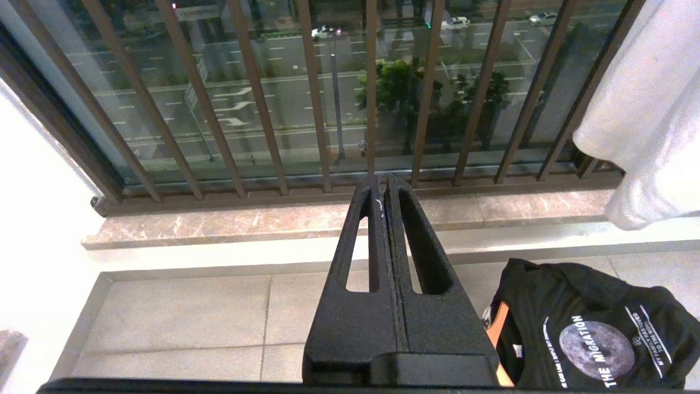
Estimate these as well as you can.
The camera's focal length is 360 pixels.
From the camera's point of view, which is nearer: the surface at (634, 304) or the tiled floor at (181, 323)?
The surface at (634, 304).
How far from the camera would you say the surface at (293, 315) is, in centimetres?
114 centimetres.
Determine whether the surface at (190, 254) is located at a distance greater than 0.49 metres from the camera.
Yes.
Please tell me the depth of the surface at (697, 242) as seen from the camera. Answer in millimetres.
1164 millimetres.
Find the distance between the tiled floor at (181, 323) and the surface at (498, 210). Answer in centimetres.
104 centimetres.
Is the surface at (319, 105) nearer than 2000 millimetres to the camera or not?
Yes.
